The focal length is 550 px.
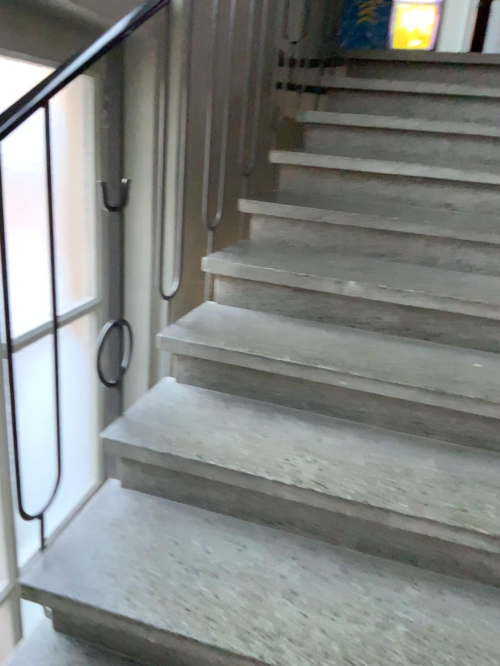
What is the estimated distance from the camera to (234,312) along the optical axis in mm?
1817

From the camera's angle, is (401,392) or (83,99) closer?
(401,392)

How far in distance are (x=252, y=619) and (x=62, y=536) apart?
0.49 metres

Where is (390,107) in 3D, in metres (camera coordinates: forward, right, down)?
(2.56, 0.66, -1.02)

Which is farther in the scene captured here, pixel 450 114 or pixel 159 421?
pixel 450 114

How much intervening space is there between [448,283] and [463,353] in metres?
0.26

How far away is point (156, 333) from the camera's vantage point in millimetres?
2326

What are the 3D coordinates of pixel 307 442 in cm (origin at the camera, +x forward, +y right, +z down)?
(141, 15, 30)

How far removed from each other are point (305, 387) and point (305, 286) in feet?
1.18

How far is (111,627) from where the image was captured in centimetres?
112

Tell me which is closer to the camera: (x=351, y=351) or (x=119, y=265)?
(x=351, y=351)

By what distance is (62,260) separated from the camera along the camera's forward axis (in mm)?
2125

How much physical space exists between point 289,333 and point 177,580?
0.78 m

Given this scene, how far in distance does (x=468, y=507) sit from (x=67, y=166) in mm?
1781

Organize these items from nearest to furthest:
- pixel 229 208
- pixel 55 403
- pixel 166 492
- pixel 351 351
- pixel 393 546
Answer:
pixel 393 546, pixel 166 492, pixel 351 351, pixel 55 403, pixel 229 208

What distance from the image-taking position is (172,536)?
1292mm

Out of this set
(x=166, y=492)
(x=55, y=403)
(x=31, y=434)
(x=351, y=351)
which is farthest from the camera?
(x=55, y=403)

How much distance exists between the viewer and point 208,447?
1359 millimetres

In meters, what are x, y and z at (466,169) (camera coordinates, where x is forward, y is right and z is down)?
(2.22, 0.87, -0.63)

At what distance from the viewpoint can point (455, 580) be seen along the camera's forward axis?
1213 mm

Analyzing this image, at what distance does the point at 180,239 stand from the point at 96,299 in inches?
38.1

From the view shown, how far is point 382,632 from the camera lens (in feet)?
3.55

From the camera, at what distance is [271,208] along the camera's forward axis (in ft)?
6.76
